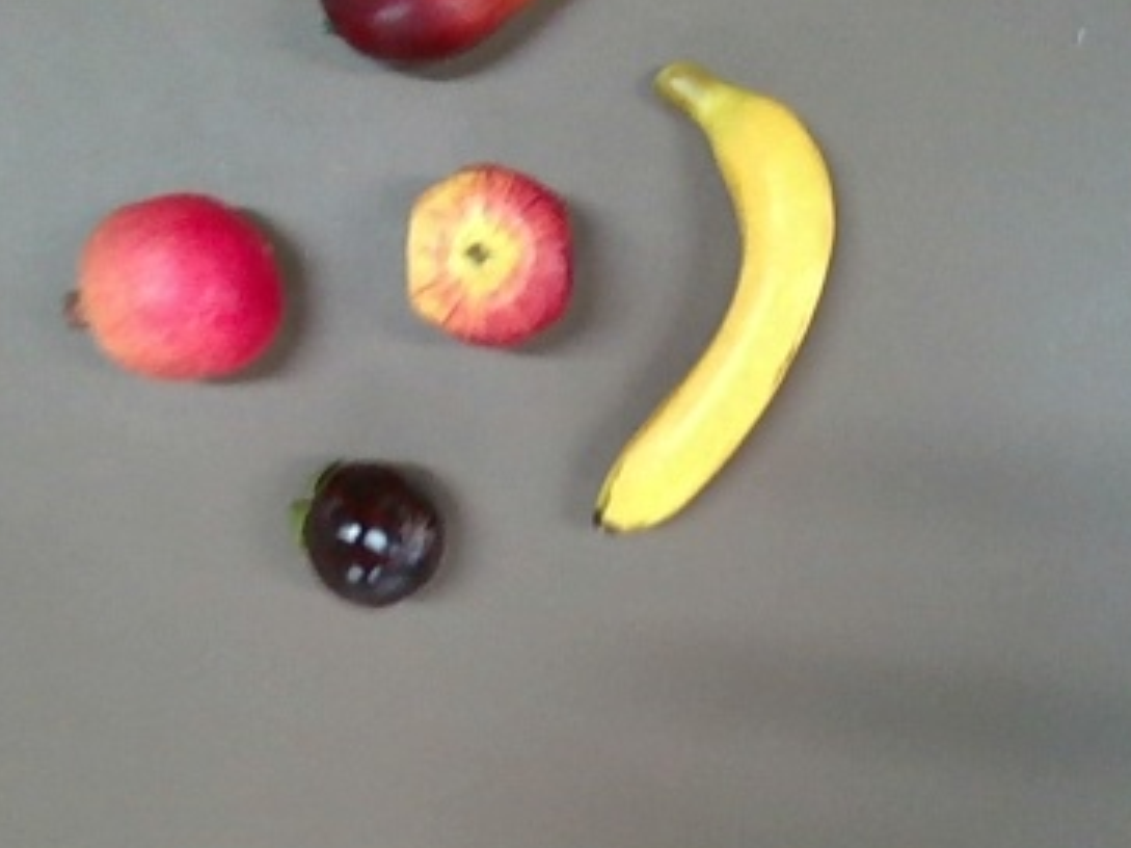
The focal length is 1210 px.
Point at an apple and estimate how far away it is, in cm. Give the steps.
Pixel: (493, 232)
Opposite edges: (490, 166), (490, 344)
Span in the image = 344 - 166 = 178 px
Actual span ≈ 6.6 cm
Depth = focal length · actual span / span in the image = 1210 · 6.6 / 178 = 44.9 cm
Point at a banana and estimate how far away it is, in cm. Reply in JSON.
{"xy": [768, 157], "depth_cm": 46.8}
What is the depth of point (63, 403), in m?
0.542
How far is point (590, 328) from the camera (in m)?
0.521
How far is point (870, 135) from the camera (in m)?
0.497
